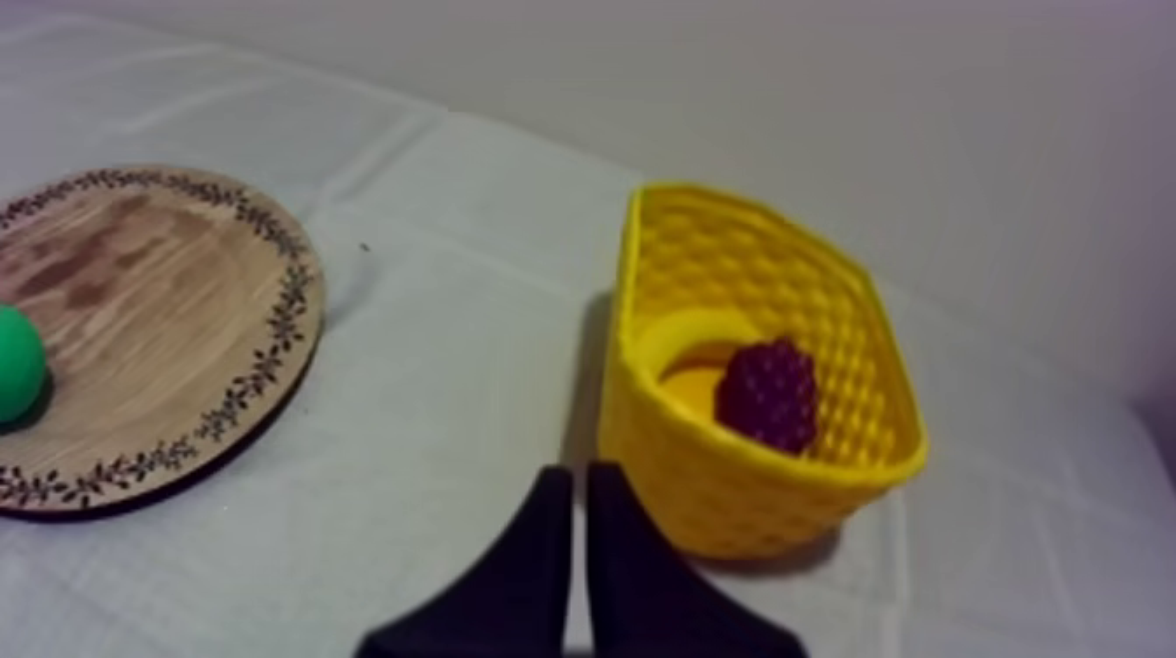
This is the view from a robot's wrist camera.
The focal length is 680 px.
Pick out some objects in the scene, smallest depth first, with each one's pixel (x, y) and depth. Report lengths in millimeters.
- round wooden plate: [174, 310], 347 mm
- purple grape bunch: [767, 392], 398 mm
- yellow basket: [697, 265], 461 mm

